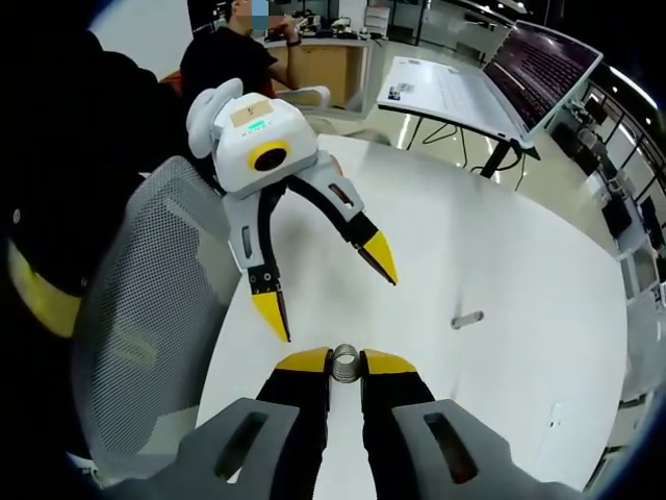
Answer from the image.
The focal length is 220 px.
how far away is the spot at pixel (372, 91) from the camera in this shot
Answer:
Approx. 70.0 inches
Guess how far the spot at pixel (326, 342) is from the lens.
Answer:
Approx. 9.8 inches
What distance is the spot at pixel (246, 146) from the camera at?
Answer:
Approx. 4.1 inches
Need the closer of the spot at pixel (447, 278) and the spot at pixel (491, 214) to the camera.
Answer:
The spot at pixel (447, 278)
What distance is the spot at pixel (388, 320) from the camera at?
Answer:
Approx. 10.3 inches
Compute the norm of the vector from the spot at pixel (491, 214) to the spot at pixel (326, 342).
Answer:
Approx. 14.3 inches
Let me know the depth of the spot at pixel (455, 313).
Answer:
Approx. 10.4 inches
